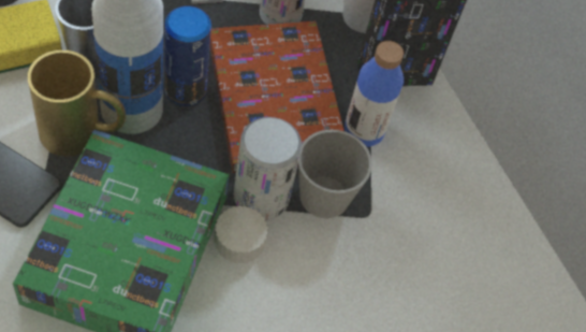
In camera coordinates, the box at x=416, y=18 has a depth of 43.7 inches.
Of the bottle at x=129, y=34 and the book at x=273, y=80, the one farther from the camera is the book.
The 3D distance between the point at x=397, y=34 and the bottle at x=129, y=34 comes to 13.2 inches.
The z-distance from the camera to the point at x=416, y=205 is 44.6 inches.
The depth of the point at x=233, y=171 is 44.2 inches.
